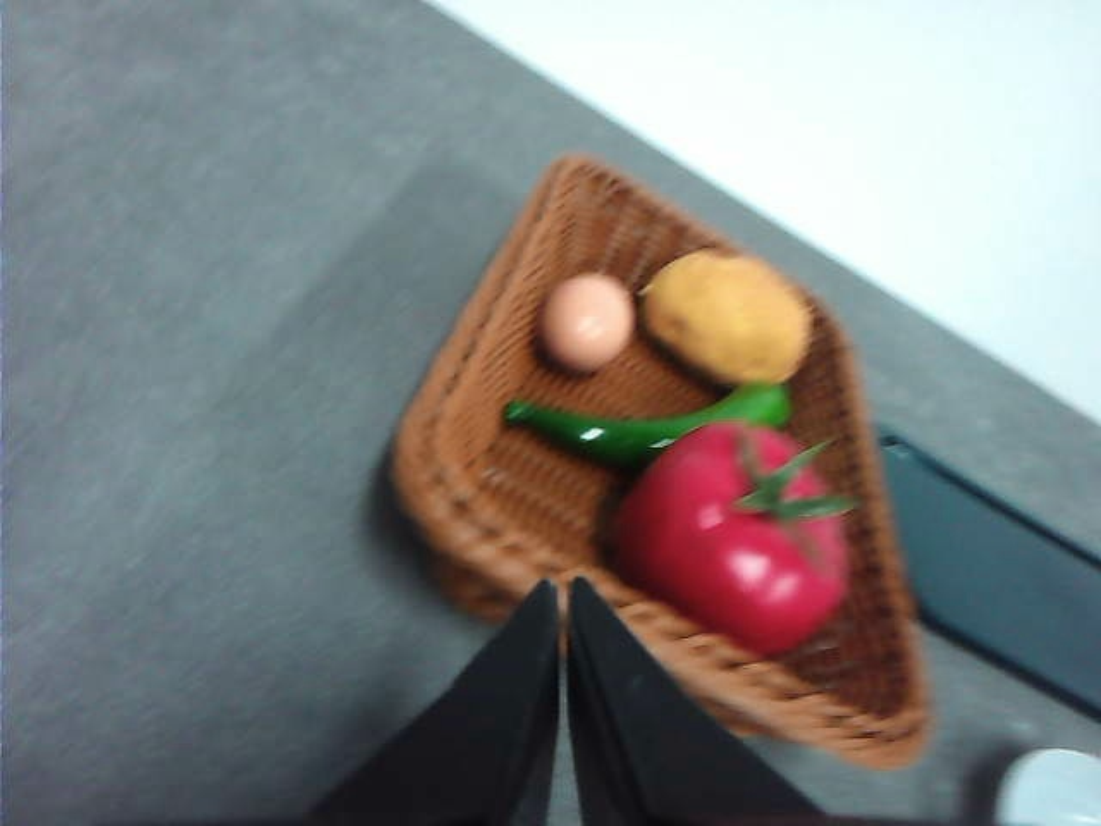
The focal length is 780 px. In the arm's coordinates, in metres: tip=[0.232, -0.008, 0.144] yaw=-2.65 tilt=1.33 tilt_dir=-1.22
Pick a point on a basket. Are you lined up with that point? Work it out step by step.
Basket: pixel (473, 499)
Spot straight below the gripper: below the image
Error right in the image ≈ 0.004 m
Error up in the image ≈ 0.083 m
Image right, in the arm's axes = (cos(yaw), sin(yaw)) = (cos(-2.65), sin(-2.65)) = (-0.882, -0.472)
Image up, in the arm's axes = (-sin(yaw), cos(yaw)) = (0.472, -0.882)
Move = error right × image right + error up × image up = 0.004 × (-0.882, -0.472) + 0.083 × (0.472, -0.882) = (0.036, -0.075) m
Target = tip + move = (0.232, -0.008) + (0.036, -0.075) = (0.268, -0.083) m
Distance to move = √(0.036² + (-0.075)²) = 0.083 m
Lined up (within 0.02 m)? 0.083 ≥ 0.02, so no
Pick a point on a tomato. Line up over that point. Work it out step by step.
Tomato: pixel (731, 548)
Spot straight below the gripper: below the image
Error right in the image ≈ 0.087 m
Error up in the image ≈ 0.092 m
Image right, in the arm's axes = (cos(yaw), sin(yaw)) = (cos(-2.65), sin(-2.65)) = (-0.882, -0.472)
Image up, in the arm's axes = (-sin(yaw), cos(yaw)) = (0.472, -0.882)
Move = error right × image right + error up × image up = 0.087 × (-0.882, -0.472) + 0.092 × (0.472, -0.882) = (-0.033, -0.122) m
Target = tip + move = (0.232, -0.008) + (-0.033, -0.122) = (0.199, -0.130) m
Distance to move = √((-0.033)² + (-0.122)²) = 0.126 m
Lined up before the move (within 0.02 m)? 0.126 ≥ 0.02, so no
